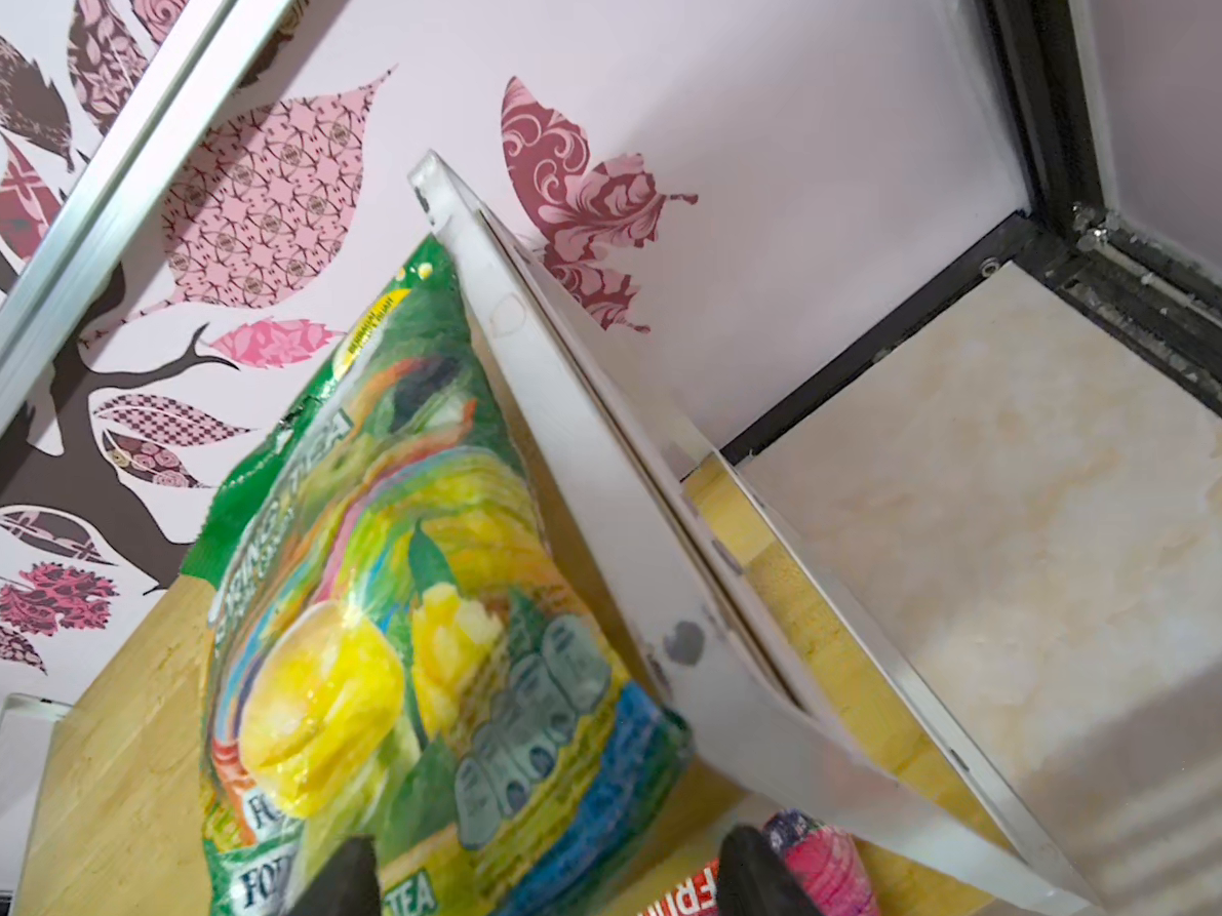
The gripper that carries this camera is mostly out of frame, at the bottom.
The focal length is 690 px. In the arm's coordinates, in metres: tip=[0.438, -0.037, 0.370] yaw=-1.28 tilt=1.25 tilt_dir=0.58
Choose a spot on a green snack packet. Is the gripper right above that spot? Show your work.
Green snack packet: at (431, 613)
Going straight down, the gripper lands at: (537, 867)
Gap right in the picture: about -0.004 m
Gap up in the picture: about 0.029 m
Picture right, in the arm's axes = (cos(yaw), sin(yaw)) = (cos(-1.28), sin(-1.28)) = (0.287, -0.958)
Picture up, in the arm's axes = (-sin(yaw), cos(yaw)) = (0.958, 0.287)
Move = gap right * picture right + gap up * picture up = -0.004 * (0.287, -0.958) + 0.029 * (0.958, 0.287) = (0.027, 0.012) m
Goal = tip + move = (0.438, -0.037) + (0.027, 0.012) = (0.465, -0.025) m
Distance to move = sqrt(0.027^2 + 0.012^2) = 0.030 m
Lined up (within 0.02 m)? 0.030 >= 0.02, so no
